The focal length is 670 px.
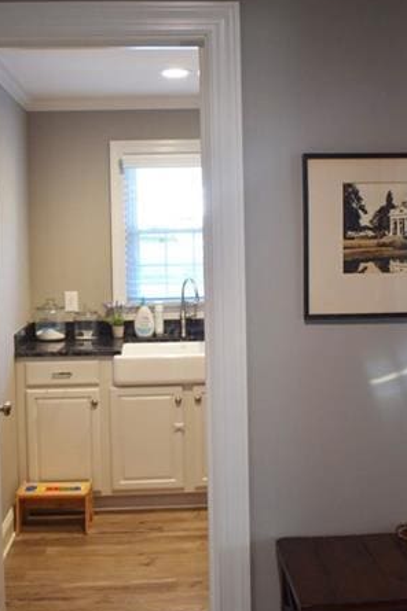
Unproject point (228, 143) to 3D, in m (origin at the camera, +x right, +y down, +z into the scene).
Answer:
(0.07, -0.46, 1.85)

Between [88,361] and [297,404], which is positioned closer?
[297,404]

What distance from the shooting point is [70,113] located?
4406mm

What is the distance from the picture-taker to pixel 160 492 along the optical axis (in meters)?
4.07

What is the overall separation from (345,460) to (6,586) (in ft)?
6.95

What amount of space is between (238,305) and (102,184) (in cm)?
285

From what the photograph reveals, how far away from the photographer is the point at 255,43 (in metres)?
1.84

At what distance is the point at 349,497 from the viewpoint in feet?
6.55

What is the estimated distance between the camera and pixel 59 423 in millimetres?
3955

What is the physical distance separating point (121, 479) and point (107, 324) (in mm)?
1015

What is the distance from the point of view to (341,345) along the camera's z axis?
6.40 feet

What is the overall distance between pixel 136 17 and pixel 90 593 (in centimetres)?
259

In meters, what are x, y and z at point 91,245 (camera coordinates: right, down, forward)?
(-0.76, -0.42, 4.54)

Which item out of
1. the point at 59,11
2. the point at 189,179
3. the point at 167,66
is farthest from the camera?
the point at 189,179

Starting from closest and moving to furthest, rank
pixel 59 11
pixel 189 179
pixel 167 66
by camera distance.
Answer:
pixel 59 11
pixel 167 66
pixel 189 179

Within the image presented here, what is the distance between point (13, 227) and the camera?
3969mm

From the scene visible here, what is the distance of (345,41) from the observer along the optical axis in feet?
6.08

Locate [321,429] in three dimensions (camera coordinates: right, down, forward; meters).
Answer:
(0.34, 0.36, 1.97)

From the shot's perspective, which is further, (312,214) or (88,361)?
(88,361)

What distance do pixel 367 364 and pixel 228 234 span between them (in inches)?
22.0

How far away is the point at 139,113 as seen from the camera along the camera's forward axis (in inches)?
175

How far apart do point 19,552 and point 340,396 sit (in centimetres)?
240

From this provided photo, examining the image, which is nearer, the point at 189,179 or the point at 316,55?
the point at 316,55
